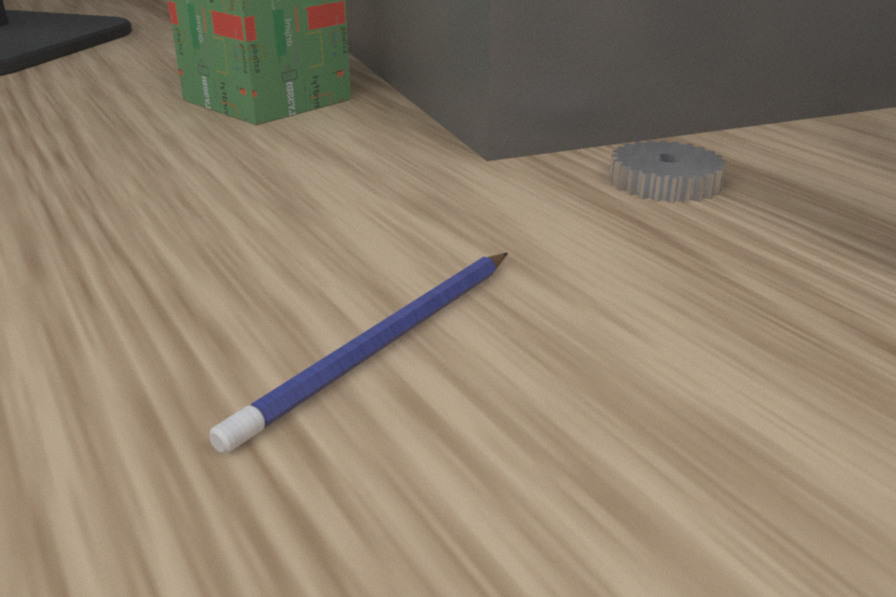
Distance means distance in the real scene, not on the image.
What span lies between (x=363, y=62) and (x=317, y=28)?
11.6cm

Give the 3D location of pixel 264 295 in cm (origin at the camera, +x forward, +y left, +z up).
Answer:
(27.7, 6.2, 0.1)

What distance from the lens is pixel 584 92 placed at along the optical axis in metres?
0.397

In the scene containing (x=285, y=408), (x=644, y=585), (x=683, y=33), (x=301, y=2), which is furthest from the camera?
(x=301, y=2)

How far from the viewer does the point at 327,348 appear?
24.8 centimetres

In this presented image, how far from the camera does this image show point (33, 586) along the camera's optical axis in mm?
169

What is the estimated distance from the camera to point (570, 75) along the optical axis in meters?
0.389

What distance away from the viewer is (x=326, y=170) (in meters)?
0.383

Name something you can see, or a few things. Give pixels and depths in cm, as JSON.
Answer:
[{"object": "gear", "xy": [667, 171], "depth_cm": 35.1}]

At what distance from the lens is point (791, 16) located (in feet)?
1.382

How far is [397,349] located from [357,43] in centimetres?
38.0

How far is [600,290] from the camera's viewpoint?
28.1cm

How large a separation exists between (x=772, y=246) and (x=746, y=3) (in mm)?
161

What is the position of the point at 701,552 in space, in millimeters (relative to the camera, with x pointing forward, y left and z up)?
(177, -55, -55)

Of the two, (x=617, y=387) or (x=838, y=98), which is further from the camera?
(x=838, y=98)

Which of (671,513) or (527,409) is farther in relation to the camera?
(527,409)

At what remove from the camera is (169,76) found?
0.535 meters

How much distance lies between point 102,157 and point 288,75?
109 mm
